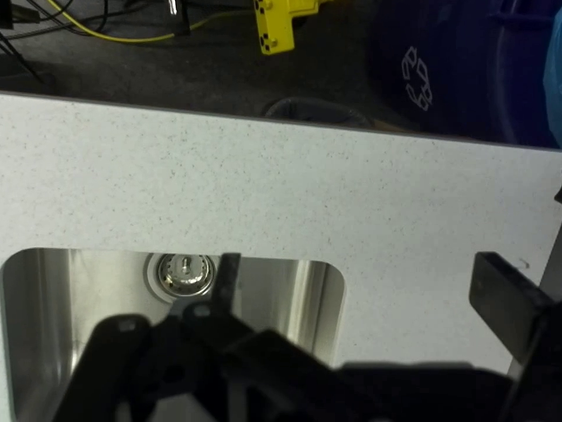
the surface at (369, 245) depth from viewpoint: 495 millimetres
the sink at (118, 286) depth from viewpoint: 635 millimetres
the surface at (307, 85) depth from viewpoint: 1266 millimetres
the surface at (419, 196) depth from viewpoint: 485 millimetres
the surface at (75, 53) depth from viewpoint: 1146 millimetres
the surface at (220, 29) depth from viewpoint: 1184 millimetres
